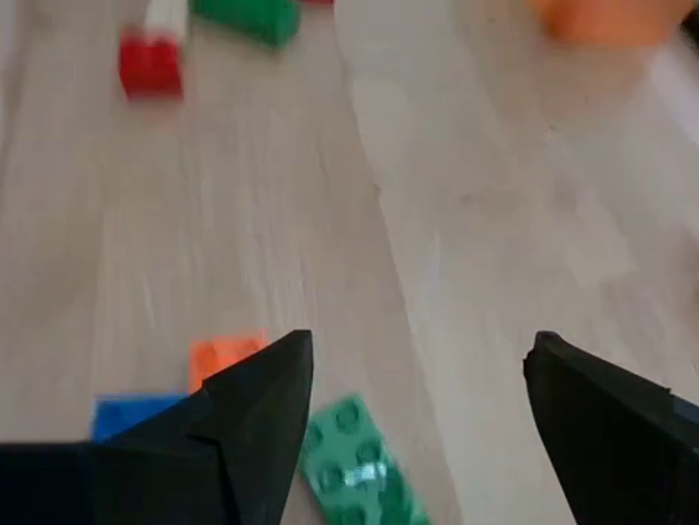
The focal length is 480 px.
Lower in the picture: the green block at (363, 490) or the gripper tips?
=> The green block at (363, 490)
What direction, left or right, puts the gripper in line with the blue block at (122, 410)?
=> Left
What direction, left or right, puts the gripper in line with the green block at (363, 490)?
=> Left
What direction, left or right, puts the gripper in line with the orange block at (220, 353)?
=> Left
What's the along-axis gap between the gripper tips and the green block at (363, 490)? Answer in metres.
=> 0.04m
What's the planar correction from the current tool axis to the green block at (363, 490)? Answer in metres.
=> 0.02m left and 0.08m down
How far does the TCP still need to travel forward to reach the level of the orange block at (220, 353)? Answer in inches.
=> 3in
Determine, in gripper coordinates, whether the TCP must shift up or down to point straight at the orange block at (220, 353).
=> Down
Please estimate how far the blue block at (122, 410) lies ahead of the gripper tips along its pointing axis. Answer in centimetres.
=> 5cm
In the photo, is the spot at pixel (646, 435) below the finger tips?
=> Yes
